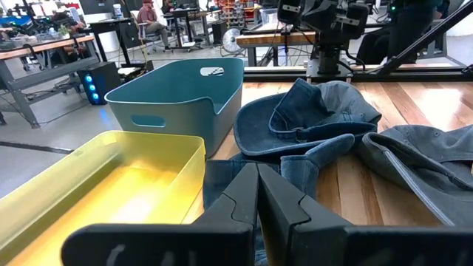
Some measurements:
Is advancing the gripper 33 centimetres enough to take its fingertips past the yellow bin at (127, 180)?
yes
In the image, to move the yellow bin at (127, 180) to the hat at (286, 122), is the direction down or up?
up
To keep away from the yellow bin at (127, 180), should the gripper head left or head right?
right
To bring the hat into line with the stationary gripper, toward which side of the picture should it be moved?
left
